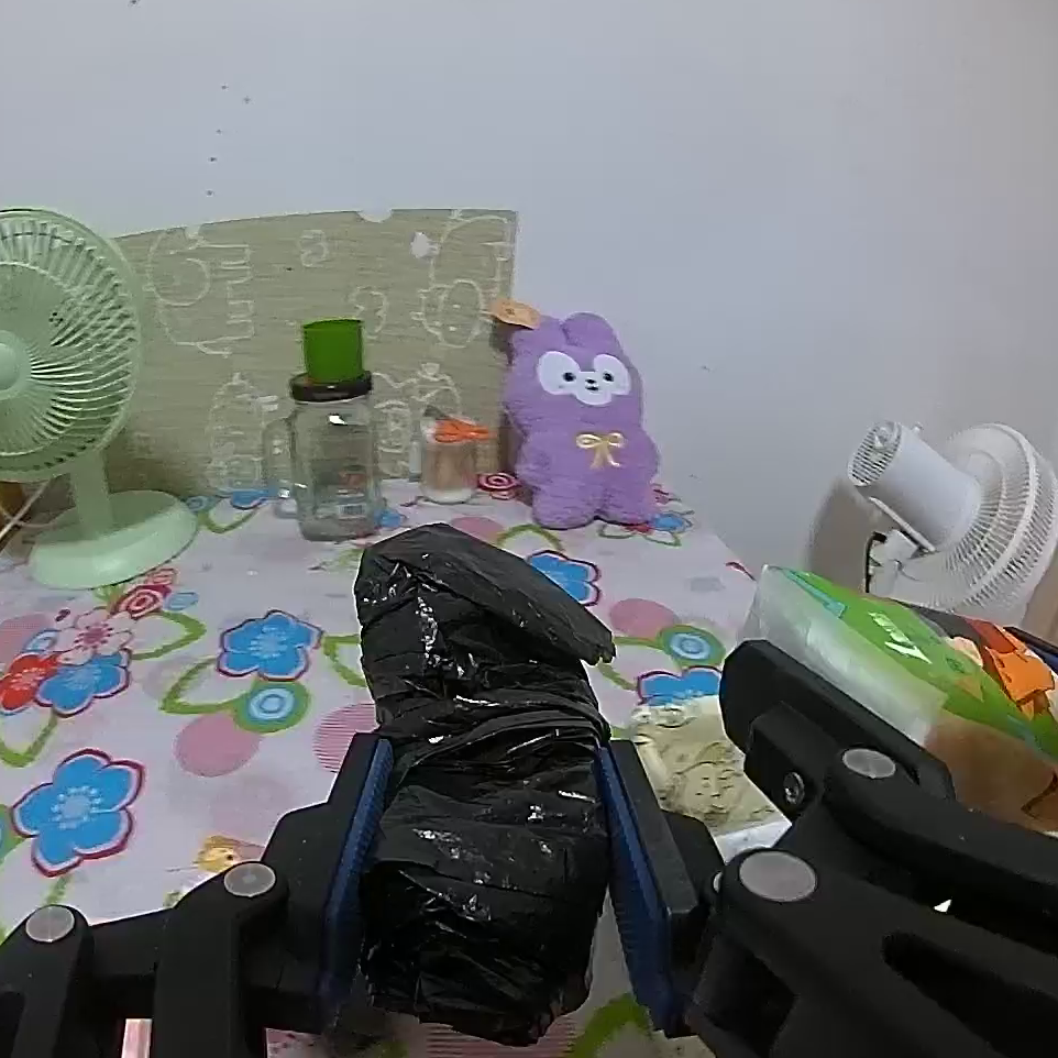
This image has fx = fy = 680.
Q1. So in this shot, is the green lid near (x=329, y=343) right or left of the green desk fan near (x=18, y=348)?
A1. Right

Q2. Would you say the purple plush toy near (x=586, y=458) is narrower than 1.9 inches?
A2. No

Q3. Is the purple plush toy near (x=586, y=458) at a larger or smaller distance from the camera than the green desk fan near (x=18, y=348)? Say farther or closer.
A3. Farther

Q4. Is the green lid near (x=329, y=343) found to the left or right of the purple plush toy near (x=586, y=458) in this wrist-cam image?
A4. Left

